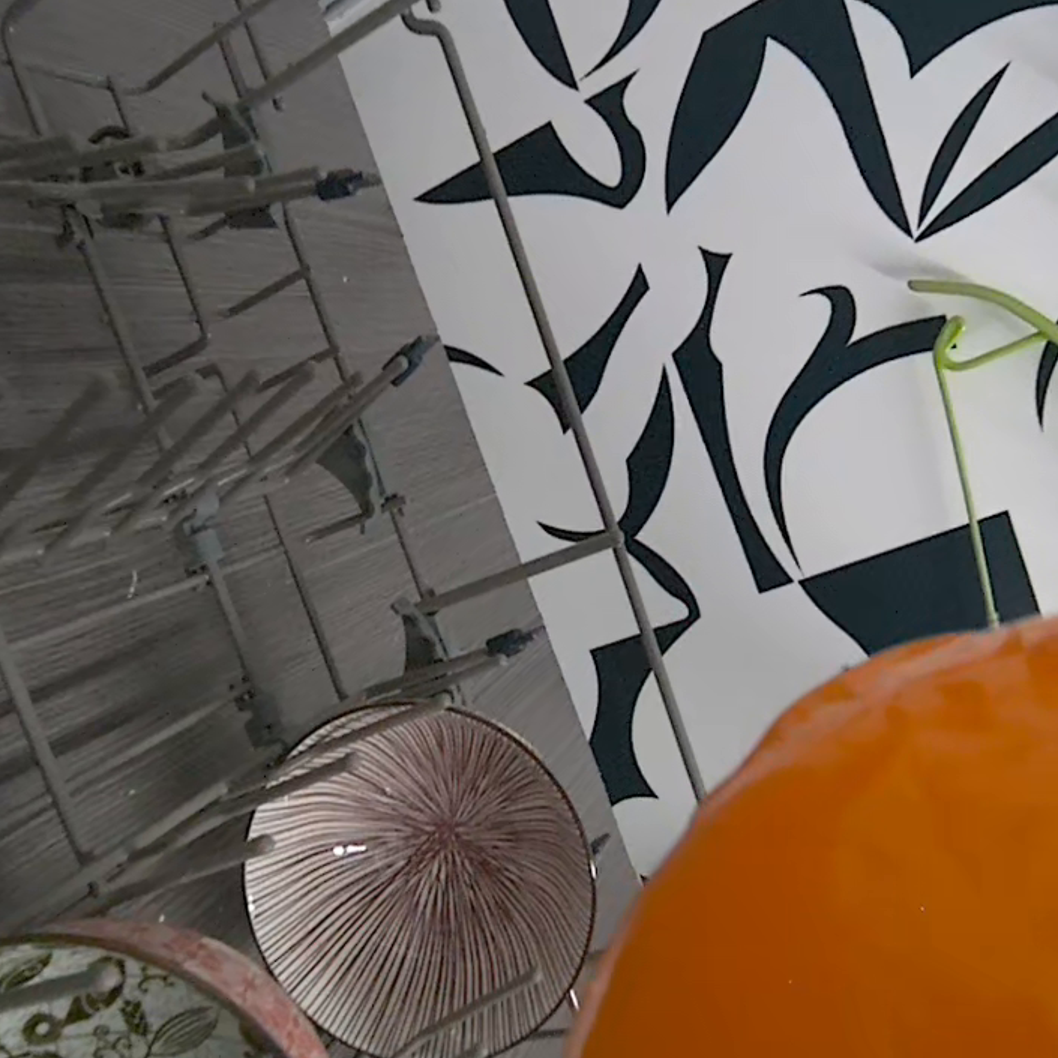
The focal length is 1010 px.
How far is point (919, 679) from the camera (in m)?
0.078
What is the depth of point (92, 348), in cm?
38.6
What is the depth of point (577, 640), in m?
0.735
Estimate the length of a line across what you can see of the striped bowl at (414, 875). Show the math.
Real size ≈ 11.6 cm
Opposite edges: (307, 739), (536, 1029)
Size in the image = √((536 − 307)² + (1029 − 739)²) = 370 px
